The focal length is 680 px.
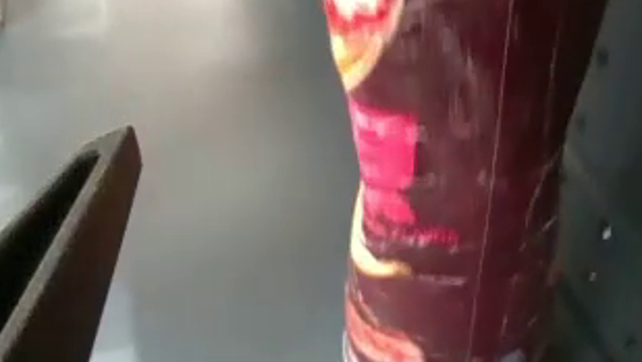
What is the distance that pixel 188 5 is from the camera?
42.1cm

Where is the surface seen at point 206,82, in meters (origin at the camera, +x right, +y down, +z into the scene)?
(-0.061, -0.053, 0.370)

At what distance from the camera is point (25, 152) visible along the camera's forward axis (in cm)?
33.5

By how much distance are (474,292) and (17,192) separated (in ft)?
0.778

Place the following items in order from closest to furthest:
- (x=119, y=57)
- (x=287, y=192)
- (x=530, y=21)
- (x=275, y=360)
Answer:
(x=530, y=21) < (x=275, y=360) < (x=287, y=192) < (x=119, y=57)

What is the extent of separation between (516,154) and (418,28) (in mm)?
35

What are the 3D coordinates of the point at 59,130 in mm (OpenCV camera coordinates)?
(-130, -26, 346)

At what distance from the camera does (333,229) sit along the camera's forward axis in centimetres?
29.9

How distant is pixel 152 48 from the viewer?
39.1cm

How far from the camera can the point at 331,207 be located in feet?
1.012

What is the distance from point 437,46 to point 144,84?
283 millimetres

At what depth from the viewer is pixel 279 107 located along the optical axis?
0.354 metres

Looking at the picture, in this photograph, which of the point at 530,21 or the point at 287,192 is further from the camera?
the point at 287,192

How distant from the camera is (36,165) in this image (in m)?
0.329

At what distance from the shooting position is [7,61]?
1.270 ft

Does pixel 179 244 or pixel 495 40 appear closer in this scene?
pixel 495 40

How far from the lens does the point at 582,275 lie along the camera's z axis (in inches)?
9.75

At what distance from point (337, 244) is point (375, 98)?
0.174 meters

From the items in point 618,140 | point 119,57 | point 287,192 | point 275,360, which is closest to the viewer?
point 618,140

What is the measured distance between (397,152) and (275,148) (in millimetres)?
206

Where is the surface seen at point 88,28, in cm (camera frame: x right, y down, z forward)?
(-13.6, -9.0, 40.6)
